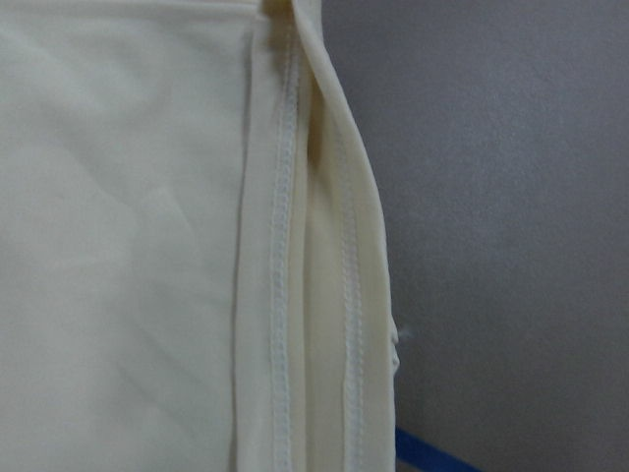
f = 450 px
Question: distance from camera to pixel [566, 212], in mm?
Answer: Roughly 196 millimeters

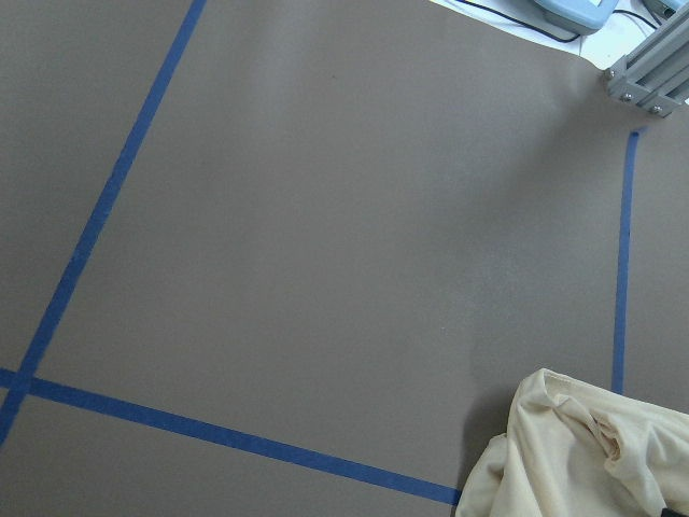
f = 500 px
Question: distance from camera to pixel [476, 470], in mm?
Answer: Roughly 333 millimeters

